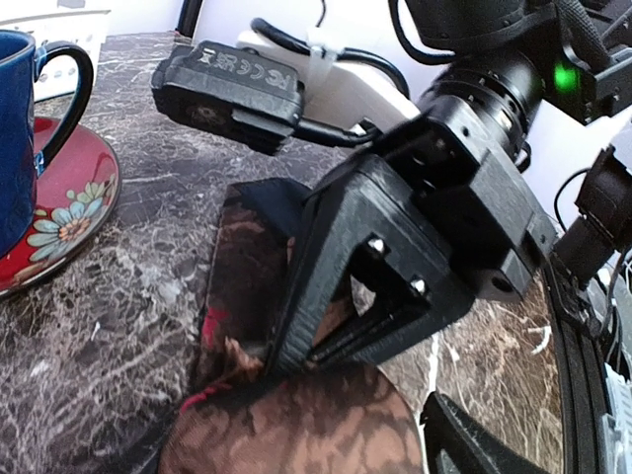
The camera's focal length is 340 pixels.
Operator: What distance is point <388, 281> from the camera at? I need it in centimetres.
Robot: Roughly 11.8 centimetres.
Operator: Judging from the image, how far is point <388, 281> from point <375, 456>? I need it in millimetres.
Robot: About 65 millimetres apart.
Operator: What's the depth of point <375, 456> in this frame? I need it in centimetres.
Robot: About 6.2 centimetres from the camera.
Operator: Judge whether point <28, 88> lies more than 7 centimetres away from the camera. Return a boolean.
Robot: true
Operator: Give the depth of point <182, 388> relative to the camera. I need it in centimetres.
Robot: Around 11.5 centimetres.
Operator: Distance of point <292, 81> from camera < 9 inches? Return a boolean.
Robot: true
